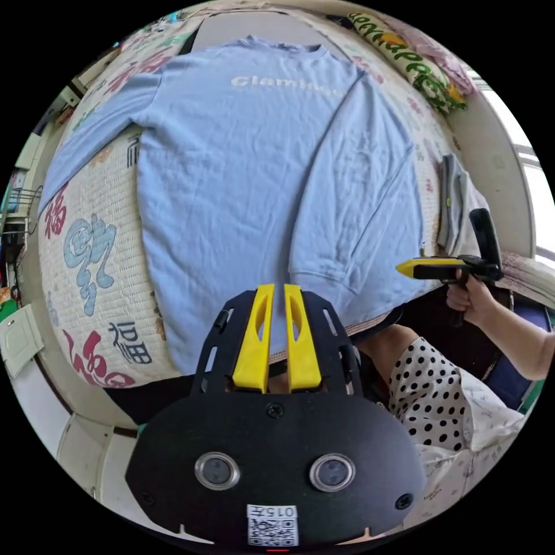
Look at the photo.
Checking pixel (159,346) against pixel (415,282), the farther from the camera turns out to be pixel (415,282).
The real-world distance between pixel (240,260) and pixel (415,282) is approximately fifty-four centimetres.
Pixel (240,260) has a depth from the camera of twenty-nine centimetres.
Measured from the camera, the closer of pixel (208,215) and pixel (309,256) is pixel (208,215).
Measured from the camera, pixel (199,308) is twenty-nine centimetres away.
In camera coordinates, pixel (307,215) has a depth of thirty centimetres.
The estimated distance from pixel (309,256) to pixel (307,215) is eight centimetres.
